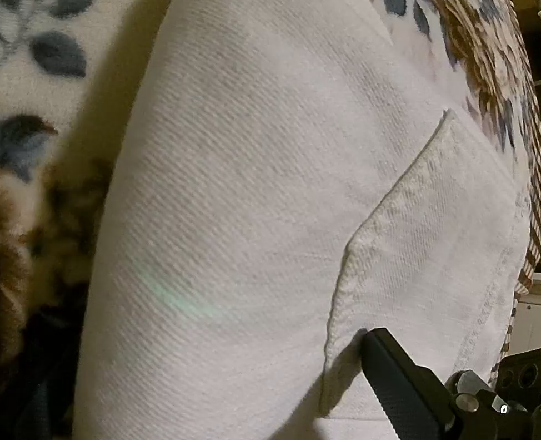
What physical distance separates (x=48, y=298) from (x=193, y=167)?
0.07m

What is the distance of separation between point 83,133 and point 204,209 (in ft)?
0.17

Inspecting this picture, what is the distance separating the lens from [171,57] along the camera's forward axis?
0.07 metres

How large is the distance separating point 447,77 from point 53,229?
22.2 cm

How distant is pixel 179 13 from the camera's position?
6.9cm

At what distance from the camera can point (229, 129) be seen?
71 millimetres

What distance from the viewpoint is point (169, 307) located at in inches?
2.61

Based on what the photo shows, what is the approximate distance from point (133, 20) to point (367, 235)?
10.4 cm

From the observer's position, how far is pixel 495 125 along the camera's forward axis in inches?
9.16

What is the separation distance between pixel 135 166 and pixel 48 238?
0.05m

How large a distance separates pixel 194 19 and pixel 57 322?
96 mm

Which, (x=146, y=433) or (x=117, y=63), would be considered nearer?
(x=146, y=433)

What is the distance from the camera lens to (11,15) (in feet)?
0.21

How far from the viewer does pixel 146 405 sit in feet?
0.21

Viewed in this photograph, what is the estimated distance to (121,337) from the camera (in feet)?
0.21

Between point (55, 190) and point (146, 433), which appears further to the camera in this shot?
point (55, 190)

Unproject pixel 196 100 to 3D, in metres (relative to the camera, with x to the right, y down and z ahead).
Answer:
(-0.015, -0.025, 0.068)

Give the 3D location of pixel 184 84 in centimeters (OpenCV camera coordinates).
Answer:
(-1.8, -2.9, 6.8)

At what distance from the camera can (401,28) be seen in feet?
0.50

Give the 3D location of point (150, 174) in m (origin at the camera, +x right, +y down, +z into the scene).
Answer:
(-0.024, -0.009, 0.066)
